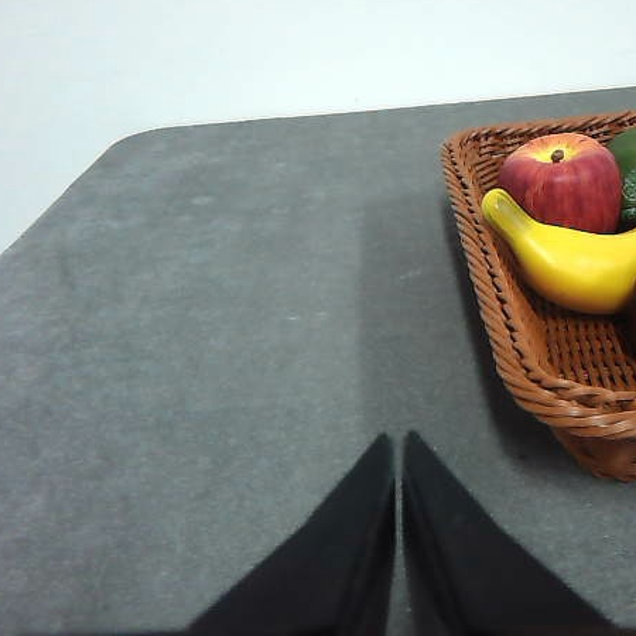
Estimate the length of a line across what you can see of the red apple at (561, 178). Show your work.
Actual span ≈ 6.6 cm
Opposite edges: (501, 166), (621, 190)
Span in pixels = √((621 − 501)² + (190 − 166)²) = 122 px
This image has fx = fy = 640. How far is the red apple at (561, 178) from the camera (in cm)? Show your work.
Distance from the camera = focal length × actual span / span in pixels = 640 × 6.6 / 122 = 34.6 cm
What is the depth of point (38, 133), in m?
0.703
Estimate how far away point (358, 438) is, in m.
0.291
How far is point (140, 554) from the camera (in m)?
0.248
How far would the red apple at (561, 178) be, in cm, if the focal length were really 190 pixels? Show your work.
Distance from the camera = focal length × actual span / span in pixels = 190 × 6.6 / 122 = 10.3 cm
